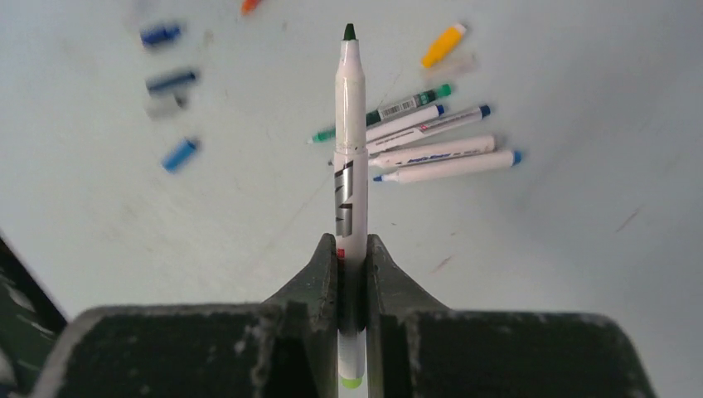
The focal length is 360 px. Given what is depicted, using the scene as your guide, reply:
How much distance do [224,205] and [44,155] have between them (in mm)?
189

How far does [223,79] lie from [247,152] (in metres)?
0.071

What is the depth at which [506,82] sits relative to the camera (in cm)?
28.0

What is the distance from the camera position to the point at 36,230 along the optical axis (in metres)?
0.328

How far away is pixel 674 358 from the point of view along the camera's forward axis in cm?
24.9

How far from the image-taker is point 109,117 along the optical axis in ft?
1.069

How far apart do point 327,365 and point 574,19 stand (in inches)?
12.57

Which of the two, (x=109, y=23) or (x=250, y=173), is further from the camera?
(x=109, y=23)

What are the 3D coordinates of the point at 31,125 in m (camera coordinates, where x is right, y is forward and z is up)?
(-0.308, 0.337, 0.070)

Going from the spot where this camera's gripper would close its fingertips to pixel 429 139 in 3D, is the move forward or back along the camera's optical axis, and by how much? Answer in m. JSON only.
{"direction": "forward", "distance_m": 0.133}

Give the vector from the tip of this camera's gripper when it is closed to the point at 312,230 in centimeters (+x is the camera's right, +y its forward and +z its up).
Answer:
(-3.3, 14.2, -0.8)

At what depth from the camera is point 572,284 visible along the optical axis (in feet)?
0.860

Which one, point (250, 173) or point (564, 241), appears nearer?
point (564, 241)

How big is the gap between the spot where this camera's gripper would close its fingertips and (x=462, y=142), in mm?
160

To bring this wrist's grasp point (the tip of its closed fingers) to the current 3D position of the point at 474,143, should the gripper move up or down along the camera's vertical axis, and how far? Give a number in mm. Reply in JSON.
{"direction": "up", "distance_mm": 60}

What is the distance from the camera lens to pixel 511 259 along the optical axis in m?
0.269

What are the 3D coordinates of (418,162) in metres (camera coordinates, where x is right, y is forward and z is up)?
(0.050, 0.278, 0.029)

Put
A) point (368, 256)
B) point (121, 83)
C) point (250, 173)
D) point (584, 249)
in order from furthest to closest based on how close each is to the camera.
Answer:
point (121, 83)
point (250, 173)
point (584, 249)
point (368, 256)

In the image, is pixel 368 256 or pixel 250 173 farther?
pixel 250 173

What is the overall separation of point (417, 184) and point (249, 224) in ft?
0.466

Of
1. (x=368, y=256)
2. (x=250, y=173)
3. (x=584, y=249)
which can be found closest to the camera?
(x=368, y=256)

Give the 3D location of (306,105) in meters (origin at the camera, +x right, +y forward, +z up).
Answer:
(-0.041, 0.301, 0.079)

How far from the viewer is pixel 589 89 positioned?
271 mm

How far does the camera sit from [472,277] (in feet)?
0.892

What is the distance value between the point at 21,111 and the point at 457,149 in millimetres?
407

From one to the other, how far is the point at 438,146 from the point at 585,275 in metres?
0.144

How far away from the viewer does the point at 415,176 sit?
0.275 meters
